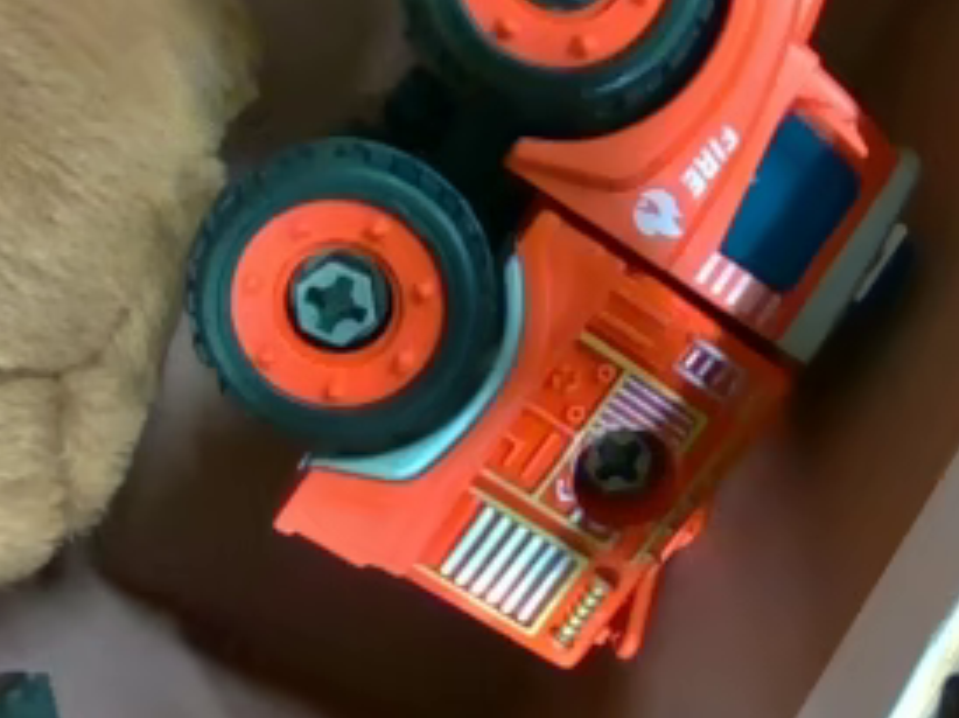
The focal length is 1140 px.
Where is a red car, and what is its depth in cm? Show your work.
Position in the image: (523, 288)
Edges: (406, 84), (823, 342)
Span in the image = sqrt((823 - 406)^2 + (342 - 84)^2) = 490 px
Actual span: about 5.7 cm
Depth = focal length * actual span / span in the image = 1140 * 5.7 / 490 = 13.3 cm
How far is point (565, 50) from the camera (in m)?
0.113
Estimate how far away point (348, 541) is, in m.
0.132
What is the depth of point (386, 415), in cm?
12.2
